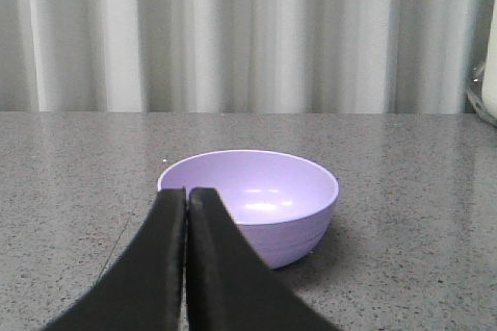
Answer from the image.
Relative to my fingers, the bowl located at <257, 203> is on my right.
The approach-axis offset between the TCP and the bowl located at <257, 203> is 27.6 cm.
